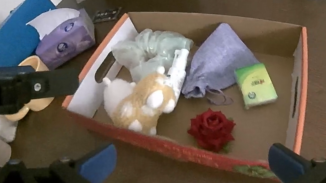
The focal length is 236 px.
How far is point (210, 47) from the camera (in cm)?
36.6
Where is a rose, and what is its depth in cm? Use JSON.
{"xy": [212, 130], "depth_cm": 29.9}
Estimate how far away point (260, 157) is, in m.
0.304
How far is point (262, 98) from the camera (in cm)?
33.2
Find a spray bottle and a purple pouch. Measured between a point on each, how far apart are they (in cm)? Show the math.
Spray bottle: at (177, 70), depth ≈ 36.5 cm
Purple pouch: at (218, 61), depth ≈ 36.1 cm
Gap in the image plane ≈ 6.5 cm
Depth gap = 36.5 − 36.1 = 0.4 cm
Distance = √(gap in the image plane² + depth gap²) = √(6.5² + 0.4²) = 6.5 cm
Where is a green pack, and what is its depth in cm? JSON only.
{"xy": [256, 86], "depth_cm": 34.3}
